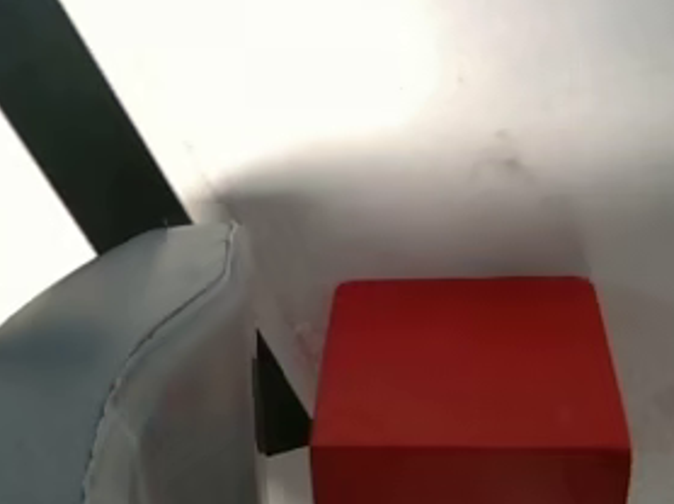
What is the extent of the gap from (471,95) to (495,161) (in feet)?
0.036

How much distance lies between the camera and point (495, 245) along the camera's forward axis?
14.9 cm

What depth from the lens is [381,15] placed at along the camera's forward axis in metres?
0.133

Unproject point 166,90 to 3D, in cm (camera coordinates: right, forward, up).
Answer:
(-2.5, 14.0, 2.4)

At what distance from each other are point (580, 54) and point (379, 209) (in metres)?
0.036

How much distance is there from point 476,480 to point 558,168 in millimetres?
48

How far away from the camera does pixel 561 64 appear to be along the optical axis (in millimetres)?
134

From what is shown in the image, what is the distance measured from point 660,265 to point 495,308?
26 mm

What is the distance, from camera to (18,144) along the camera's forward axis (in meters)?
0.146

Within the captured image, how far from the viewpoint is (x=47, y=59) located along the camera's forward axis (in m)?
0.139

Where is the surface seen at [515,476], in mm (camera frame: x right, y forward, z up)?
(22, 119, -28)

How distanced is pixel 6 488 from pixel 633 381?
0.368ft

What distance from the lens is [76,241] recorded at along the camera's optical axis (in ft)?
0.506

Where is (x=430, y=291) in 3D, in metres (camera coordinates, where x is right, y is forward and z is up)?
(0.014, 0.150, -0.006)

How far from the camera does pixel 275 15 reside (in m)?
0.133

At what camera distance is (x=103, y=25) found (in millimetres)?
136

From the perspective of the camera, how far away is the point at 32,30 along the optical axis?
137 mm
